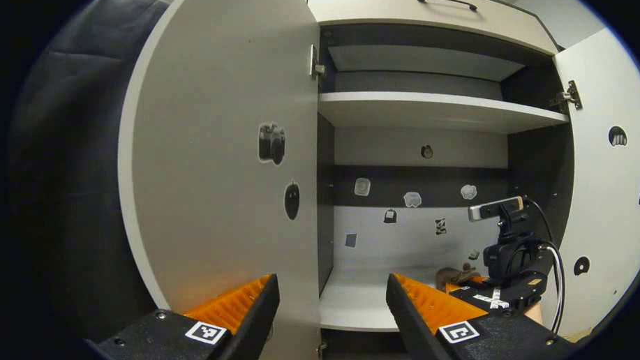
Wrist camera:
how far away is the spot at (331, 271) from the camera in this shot approximately 22.4 inches
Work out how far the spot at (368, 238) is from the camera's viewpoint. approximately 22.9 inches
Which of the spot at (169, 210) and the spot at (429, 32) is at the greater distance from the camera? the spot at (429, 32)
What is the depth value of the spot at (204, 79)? approximately 4.0 inches
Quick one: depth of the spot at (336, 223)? approximately 23.7 inches
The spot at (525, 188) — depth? approximately 14.5 inches
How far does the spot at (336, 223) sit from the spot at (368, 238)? approximately 3.9 inches
